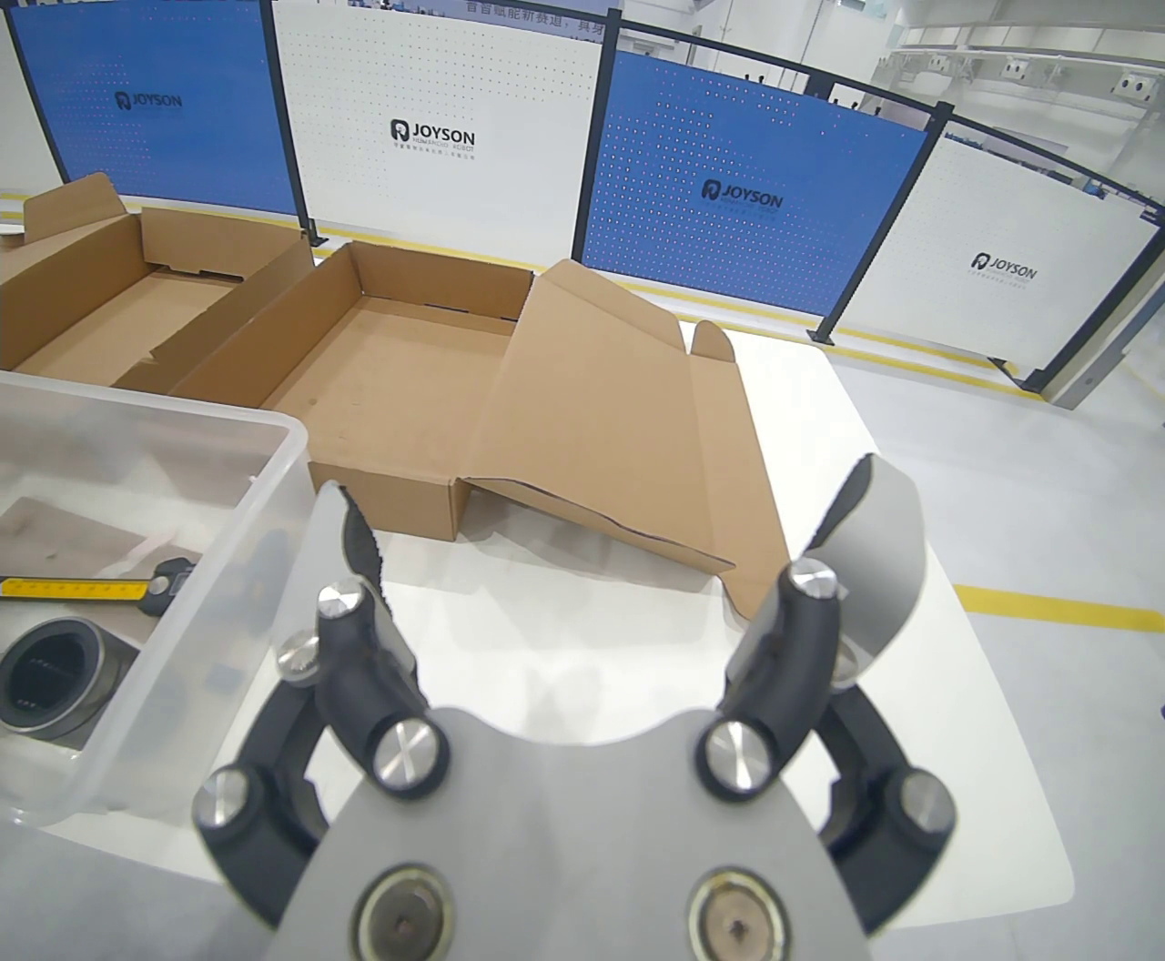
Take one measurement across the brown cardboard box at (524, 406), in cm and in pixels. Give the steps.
Physical size ≈ 48.2 cm
Edges: (231, 336), (763, 463)
Size in pixels = √((763 − 231)² + (463 − 336)²) = 547 px
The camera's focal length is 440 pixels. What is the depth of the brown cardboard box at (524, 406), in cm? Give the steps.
Distance from the camera = focal length × physical size / size in pixels = 440 × 48.2 / 547 = 38.8 cm
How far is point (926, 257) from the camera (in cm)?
212.1
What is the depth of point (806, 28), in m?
2.12
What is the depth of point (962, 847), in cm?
22.8
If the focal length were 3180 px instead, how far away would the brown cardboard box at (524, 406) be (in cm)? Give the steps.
Distance from the camera = focal length × physical size / size in pixels = 3180 × 48.2 / 547 = 280.2 cm
